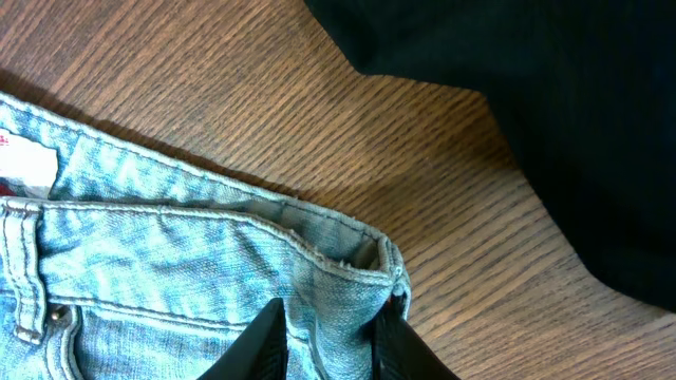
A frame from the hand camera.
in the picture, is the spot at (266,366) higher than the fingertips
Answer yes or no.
No
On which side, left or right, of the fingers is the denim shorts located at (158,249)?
Left
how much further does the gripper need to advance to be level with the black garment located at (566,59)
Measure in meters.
0.015 meters
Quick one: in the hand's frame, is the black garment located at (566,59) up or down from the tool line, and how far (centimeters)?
Up: 6.6 centimeters
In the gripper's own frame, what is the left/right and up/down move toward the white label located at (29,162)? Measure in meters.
Left: 0.105 meters, up: 0.031 meters
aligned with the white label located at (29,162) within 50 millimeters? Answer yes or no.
No
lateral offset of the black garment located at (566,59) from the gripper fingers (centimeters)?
Right: 5.5 centimeters
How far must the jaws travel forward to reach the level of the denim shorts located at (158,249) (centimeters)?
2.5 centimeters
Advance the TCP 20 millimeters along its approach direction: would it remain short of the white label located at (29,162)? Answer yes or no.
Yes
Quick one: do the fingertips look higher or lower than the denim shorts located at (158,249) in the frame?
Lower
